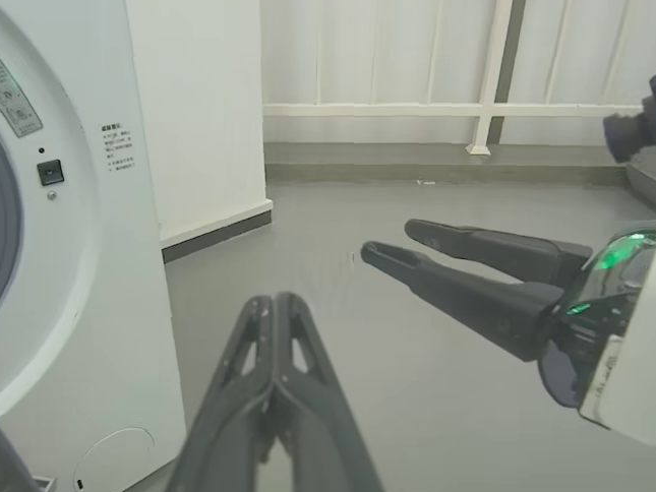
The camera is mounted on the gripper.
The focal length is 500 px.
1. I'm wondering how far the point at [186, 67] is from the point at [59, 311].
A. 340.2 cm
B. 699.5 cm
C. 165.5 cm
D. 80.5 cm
D
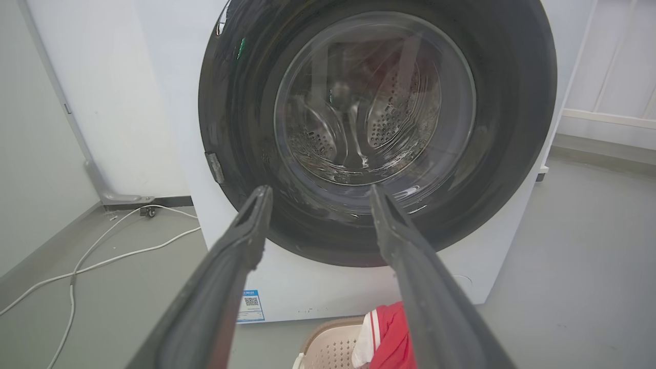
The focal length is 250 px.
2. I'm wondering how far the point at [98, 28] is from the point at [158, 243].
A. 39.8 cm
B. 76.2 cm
B
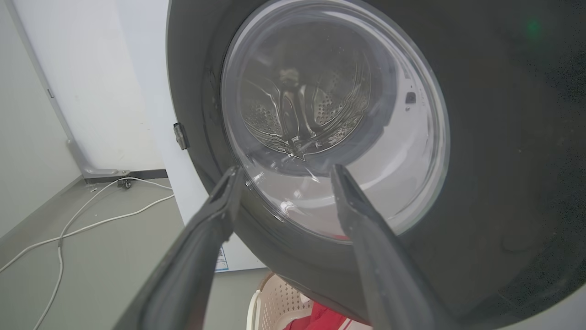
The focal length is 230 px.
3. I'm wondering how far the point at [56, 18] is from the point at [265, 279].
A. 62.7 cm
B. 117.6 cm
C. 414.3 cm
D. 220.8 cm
B
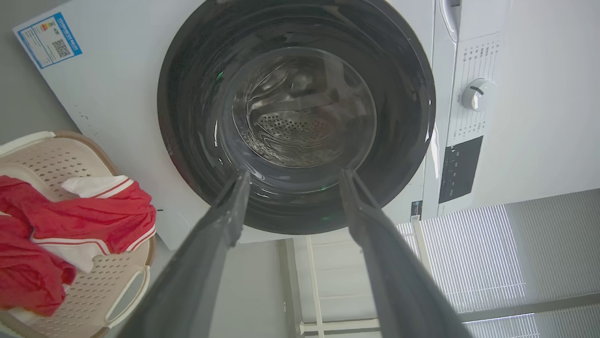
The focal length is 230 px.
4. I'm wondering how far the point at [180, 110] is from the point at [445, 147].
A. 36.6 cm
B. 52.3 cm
B
